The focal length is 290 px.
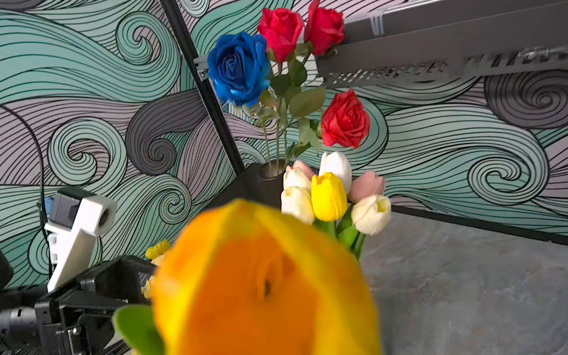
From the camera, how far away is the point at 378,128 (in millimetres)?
671

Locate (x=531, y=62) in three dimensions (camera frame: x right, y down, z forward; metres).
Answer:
(0.261, -0.113, 0.339)

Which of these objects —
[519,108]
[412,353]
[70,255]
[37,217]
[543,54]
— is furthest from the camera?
[37,217]

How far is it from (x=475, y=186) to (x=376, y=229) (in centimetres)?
44.5

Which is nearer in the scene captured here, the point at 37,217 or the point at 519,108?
the point at 519,108

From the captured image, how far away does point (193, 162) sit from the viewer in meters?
0.861

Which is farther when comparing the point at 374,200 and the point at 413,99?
the point at 413,99

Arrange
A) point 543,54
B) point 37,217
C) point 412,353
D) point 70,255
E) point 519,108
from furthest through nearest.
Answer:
point 37,217 → point 519,108 → point 412,353 → point 543,54 → point 70,255

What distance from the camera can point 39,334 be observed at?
23.7 centimetres

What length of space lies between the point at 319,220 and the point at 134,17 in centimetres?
68.6

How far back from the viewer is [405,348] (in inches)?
18.25

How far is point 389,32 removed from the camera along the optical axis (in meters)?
0.506

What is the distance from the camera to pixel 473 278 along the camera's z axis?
53.0 cm

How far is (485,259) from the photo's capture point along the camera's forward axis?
553 millimetres

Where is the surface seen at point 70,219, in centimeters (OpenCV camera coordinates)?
(-19.6, 3.6, 25.0)

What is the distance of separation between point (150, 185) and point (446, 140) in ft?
2.288

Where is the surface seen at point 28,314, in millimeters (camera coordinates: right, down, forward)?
(-230, 115, 239)

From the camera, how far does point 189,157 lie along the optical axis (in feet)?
2.776

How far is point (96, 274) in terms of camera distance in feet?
0.858

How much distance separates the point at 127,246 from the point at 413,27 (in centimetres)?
76.2

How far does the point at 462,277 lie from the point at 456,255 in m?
0.047

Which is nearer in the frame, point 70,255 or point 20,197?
point 70,255

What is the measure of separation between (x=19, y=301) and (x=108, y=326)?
9.0cm
